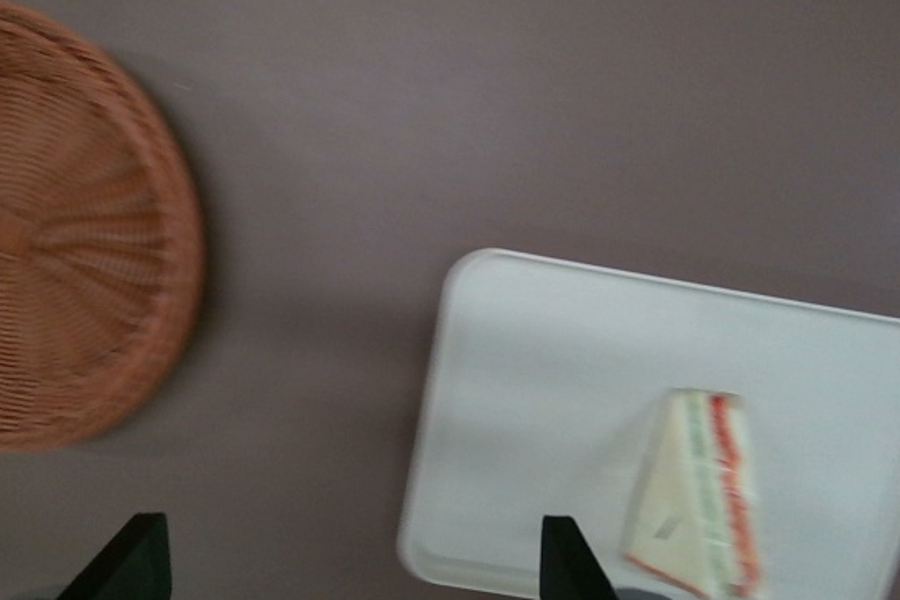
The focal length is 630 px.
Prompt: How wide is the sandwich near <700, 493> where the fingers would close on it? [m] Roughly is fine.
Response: Approximately 0.09 m.

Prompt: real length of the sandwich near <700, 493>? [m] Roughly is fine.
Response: Approximately 0.16 m.

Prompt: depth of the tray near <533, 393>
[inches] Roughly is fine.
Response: Approximately 19 in.

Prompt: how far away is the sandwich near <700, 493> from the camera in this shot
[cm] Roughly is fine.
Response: Approximately 48 cm.

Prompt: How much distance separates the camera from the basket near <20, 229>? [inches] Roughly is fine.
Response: Approximately 18 in.

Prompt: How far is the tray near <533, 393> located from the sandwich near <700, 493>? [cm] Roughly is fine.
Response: Approximately 15 cm.

